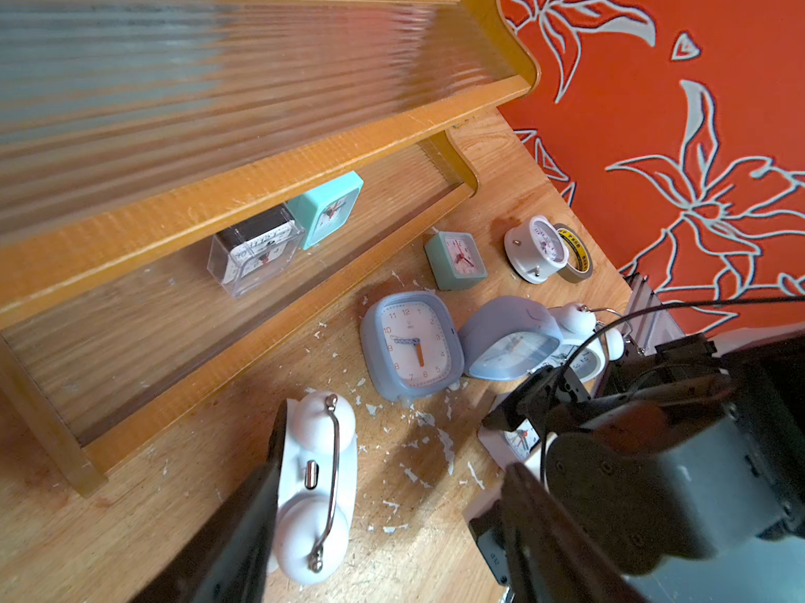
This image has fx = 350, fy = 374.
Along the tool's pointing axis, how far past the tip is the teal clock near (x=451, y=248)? 12.9 inches
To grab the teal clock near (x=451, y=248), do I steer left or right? Right
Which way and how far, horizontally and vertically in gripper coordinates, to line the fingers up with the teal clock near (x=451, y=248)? Right by 3.1 inches; down by 2.7 inches
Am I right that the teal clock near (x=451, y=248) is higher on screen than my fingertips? Yes
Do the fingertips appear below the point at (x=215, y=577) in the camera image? No
